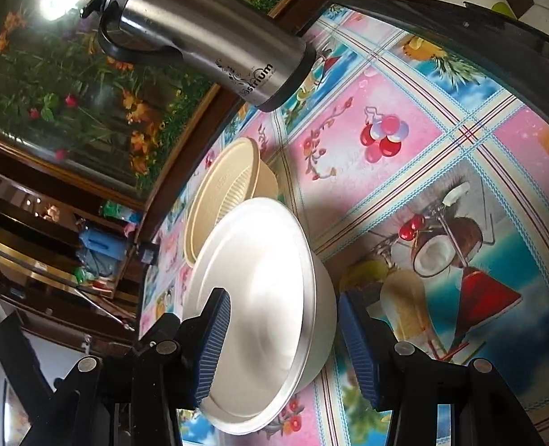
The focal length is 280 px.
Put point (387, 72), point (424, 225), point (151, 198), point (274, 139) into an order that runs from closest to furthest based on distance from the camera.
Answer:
point (424, 225), point (387, 72), point (274, 139), point (151, 198)

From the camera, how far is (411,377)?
0.061 meters

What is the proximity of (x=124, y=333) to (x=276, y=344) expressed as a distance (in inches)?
155.94

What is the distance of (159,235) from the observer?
71.8cm

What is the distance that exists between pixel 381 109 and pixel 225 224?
0.152 meters

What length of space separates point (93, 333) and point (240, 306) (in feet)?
13.032

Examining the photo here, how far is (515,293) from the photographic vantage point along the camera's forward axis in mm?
82

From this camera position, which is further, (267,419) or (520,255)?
(267,419)

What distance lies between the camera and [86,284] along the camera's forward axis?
1843 mm

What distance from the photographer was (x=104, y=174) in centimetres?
138.2

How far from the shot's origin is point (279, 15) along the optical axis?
33.03 inches

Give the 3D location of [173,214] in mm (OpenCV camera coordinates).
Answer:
(-244, -22, 642)

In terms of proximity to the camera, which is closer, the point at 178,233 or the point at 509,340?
the point at 509,340

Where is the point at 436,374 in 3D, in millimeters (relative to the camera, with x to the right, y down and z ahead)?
(46, 43, 60)

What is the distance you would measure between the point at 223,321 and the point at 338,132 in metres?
0.188

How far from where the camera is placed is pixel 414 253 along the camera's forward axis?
135mm

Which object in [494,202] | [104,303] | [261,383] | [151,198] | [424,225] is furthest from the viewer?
[104,303]

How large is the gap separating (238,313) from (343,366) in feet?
0.330

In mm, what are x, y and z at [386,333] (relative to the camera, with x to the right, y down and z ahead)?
(39, 38, 85)

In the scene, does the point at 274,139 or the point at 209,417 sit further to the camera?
the point at 274,139

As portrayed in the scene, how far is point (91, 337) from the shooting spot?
10.447ft

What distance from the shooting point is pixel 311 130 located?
26.9cm

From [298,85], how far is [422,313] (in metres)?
0.314
